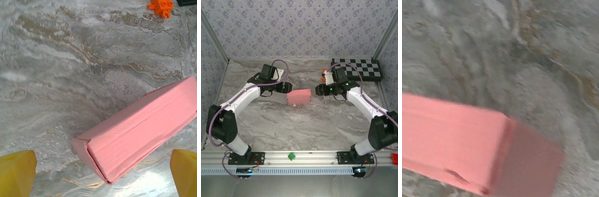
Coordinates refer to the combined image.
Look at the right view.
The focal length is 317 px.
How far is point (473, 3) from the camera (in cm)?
31.1
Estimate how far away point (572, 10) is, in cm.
26.6
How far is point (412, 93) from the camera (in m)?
0.324
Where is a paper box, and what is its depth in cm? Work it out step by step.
Position in the image: (428, 140)
Edges: (426, 175), (451, 102)
Size in the image = sqrt((451 - 426)^2 + (175 - 102)^2) = 77 px
Real size ≈ 4.2 cm
Distance from the camera = focal length * real size / size in the image = 317 * 4.2 / 77 = 17.3 cm
